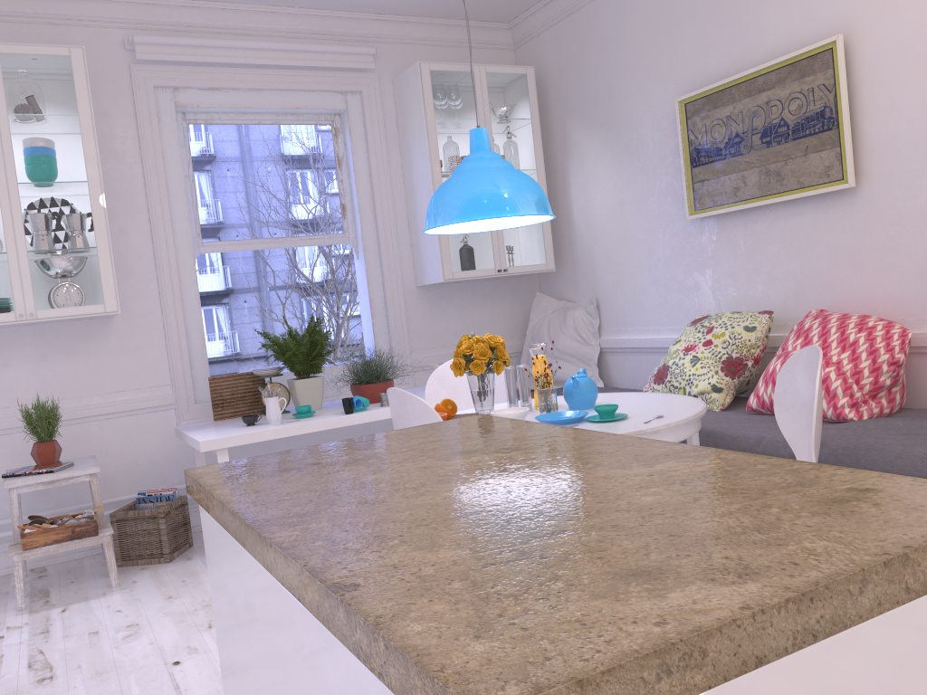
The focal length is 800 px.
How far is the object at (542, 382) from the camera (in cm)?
310.1
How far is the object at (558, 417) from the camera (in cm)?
291.9
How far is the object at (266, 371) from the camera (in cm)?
431.8
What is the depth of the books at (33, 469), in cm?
376.0
